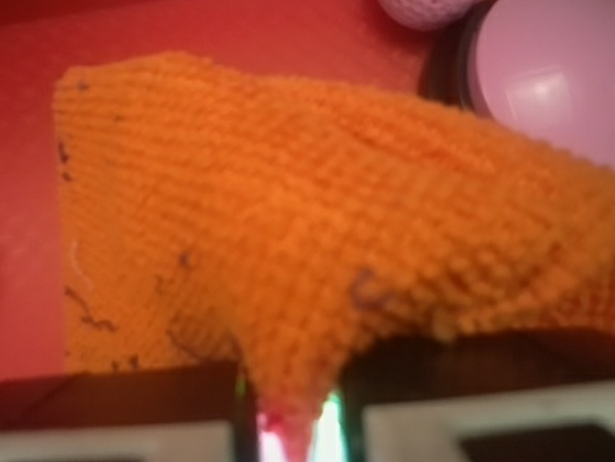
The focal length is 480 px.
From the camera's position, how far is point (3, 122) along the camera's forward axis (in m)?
0.172

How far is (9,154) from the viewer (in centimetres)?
17.1

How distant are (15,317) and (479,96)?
17.4 cm

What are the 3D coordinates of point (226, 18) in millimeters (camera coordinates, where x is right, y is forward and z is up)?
(-31, 181, 82)

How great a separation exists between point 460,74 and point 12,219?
16.4cm

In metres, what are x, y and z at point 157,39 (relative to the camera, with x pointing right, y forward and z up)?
(-0.057, 0.179, 0.073)

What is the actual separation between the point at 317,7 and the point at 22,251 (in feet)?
0.470

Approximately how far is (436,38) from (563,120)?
0.064 meters

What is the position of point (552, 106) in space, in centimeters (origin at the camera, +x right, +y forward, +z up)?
(7.4, 14.3, 3.8)

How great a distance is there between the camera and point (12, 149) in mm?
171

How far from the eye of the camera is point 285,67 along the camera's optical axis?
0.591 feet

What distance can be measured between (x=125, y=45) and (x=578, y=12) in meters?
0.158

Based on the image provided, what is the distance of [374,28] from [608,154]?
0.096m

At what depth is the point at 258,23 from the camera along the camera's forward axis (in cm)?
18.2

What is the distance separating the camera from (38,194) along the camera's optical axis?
170mm

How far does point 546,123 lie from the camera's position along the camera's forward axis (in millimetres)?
143

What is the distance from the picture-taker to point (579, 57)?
0.143m

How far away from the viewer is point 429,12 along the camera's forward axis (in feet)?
0.513
